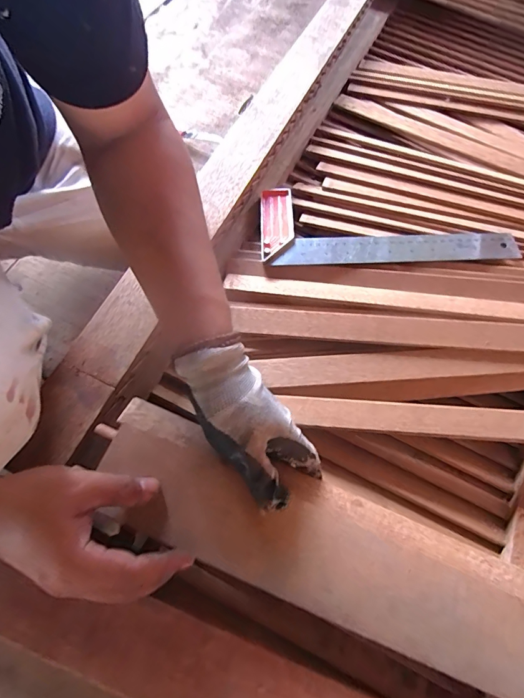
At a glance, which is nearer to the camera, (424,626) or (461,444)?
(424,626)

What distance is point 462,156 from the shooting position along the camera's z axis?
0.54 metres

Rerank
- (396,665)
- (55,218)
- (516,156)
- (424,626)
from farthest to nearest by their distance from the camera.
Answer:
(516,156), (55,218), (396,665), (424,626)

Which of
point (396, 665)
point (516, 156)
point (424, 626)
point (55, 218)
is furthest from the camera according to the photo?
point (516, 156)

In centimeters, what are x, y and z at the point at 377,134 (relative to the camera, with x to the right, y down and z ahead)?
(17.8, -33.0, 58.1)

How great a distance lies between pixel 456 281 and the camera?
17.29 inches

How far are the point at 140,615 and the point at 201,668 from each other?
0.202 feet

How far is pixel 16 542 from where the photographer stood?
27.9 cm

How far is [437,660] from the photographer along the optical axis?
0.31 metres

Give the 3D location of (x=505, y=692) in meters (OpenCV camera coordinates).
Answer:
(0.182, 0.254, 0.309)

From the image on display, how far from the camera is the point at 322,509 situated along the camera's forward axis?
344 millimetres

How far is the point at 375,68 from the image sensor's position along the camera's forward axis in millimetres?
631

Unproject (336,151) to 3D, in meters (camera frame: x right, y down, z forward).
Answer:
(0.109, -0.288, 0.555)

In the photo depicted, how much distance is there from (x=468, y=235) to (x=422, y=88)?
1.024 ft

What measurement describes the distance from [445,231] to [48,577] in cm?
51.4

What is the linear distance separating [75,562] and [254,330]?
0.25 m

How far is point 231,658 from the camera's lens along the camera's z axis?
0.33m

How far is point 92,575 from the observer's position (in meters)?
0.28

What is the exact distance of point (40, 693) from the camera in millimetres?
326

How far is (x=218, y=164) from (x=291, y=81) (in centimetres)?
19.4

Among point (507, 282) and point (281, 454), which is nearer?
point (281, 454)

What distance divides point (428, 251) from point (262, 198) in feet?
0.72

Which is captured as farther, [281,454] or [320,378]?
[320,378]
